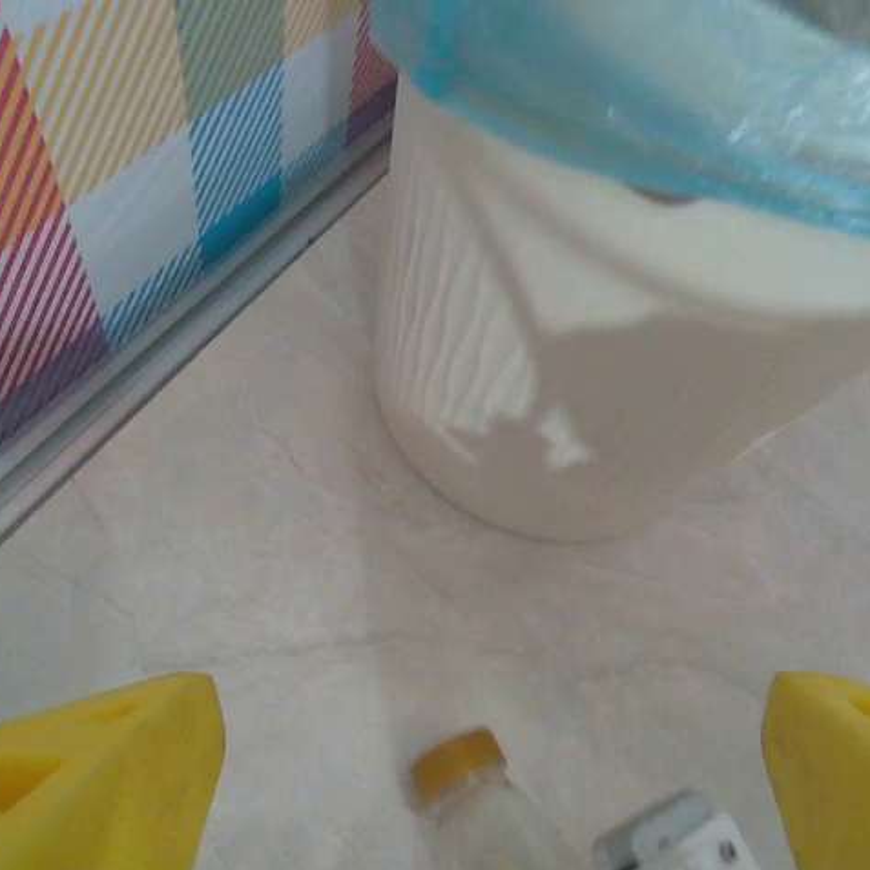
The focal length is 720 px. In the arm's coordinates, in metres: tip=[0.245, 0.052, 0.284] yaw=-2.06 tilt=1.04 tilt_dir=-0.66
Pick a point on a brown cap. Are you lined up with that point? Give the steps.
Brown cap: pixel (471, 752)
Going straight down, the gripper lands at: (323, 837)
Error right in the image ≈ 0.056 m
Error up in the image ≈ 0.030 m
Image right, in the arm's axes = (cos(yaw), sin(yaw)) = (cos(-2.06), sin(-2.06)) = (-0.470, -0.883)
Image up, in the arm's axes = (-sin(yaw), cos(yaw)) = (0.883, -0.470)
Move = error right × image right + error up × image up = 0.056 × (-0.470, -0.883) + 0.030 × (0.883, -0.470) = (0.000, -0.064) m
New position = tip + move = (0.245, 0.052) + (0.000, -0.064) = (0.245, -0.012) m
Distance to move = √(0.000² + (-0.064)²) = 0.064 m
Lined up (within 0.02 m)? 0.064 ≥ 0.02, so no
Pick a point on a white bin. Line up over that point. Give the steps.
White bin: pixel (590, 341)
Going straight down, the gripper lands at: (323, 837)
Error right in the image ≈ 0.059 m
Error up in the image ≈ 0.138 m
Image right, in the arm's axes = (cos(yaw), sin(yaw)) = (cos(-2.06), sin(-2.06)) = (-0.470, -0.883)
Image up, in the arm's axes = (-sin(yaw), cos(yaw)) = (0.883, -0.470)
Move = error right × image right + error up × image up = 0.059 × (-0.470, -0.883) + 0.138 × (0.883, -0.470) = (0.094, -0.117) m
New position = tip + move = (0.245, 0.052) + (0.094, -0.117) = (0.339, -0.065) m
Distance to move = √(0.094² + (-0.117)²) = 0.150 m
Lined up already (within 0.02 m)? 0.150 ≥ 0.02, so no
